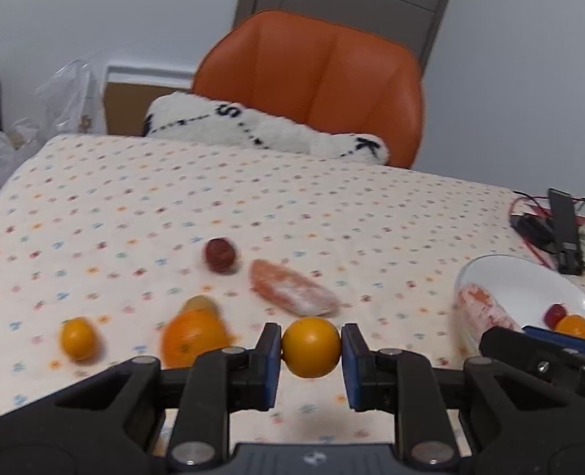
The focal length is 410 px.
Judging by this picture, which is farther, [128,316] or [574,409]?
[128,316]

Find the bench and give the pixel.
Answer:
(110, 210)

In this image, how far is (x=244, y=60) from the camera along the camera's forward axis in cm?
79.1

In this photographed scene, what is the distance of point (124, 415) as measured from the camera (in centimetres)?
7.0

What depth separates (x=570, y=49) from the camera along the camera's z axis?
94.0 cm

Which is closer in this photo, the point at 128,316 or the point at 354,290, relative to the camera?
the point at 128,316

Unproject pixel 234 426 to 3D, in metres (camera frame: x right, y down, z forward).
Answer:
(-0.033, 0.106, 0.211)

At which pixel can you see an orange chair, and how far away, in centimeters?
[313,84], 83.1 centimeters

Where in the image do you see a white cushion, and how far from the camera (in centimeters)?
(263, 130), 75.4 centimeters

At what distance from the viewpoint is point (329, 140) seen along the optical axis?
0.77m

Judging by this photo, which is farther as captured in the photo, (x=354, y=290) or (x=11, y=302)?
(x=354, y=290)

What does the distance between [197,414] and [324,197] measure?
15.48 inches

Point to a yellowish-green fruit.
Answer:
(200, 305)

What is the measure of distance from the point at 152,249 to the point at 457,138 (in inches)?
58.12

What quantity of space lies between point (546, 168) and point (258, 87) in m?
0.90

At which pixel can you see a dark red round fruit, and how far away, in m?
[221,255], 0.306 m

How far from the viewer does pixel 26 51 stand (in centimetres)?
131.6

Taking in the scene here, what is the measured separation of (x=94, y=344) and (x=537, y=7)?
151.8 cm

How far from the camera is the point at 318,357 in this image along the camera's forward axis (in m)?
0.14

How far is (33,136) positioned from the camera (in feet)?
4.31

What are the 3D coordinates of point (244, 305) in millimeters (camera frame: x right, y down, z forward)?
(-35, 49, 291)

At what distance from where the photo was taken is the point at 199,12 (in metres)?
1.42
